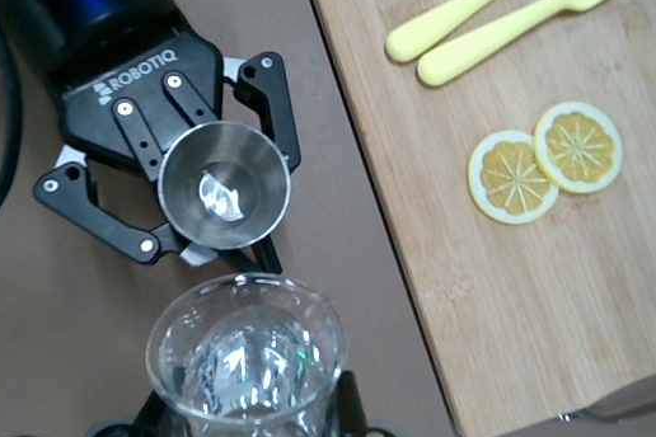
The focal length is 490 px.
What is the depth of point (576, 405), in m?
0.29
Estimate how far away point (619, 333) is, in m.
0.30
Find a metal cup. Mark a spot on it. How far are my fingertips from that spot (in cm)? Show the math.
Where the fingertips would meet: pixel (261, 397), depth ≈ 16.4 cm
Metal cup: pixel (224, 181), depth ≈ 19.2 cm
Forward = object depth − fingertip depth = 19.2 − 16.4 = 2.8 cm
Right of the fingertips ≈ -1.6 cm
Down from the fingertips ≈ -7.4 cm
Straight-line distance = √(forward² + right² + down²) = √(2.8² + (-1.6)² + (-7.4)²) = 8.1 cm
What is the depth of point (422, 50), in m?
0.31
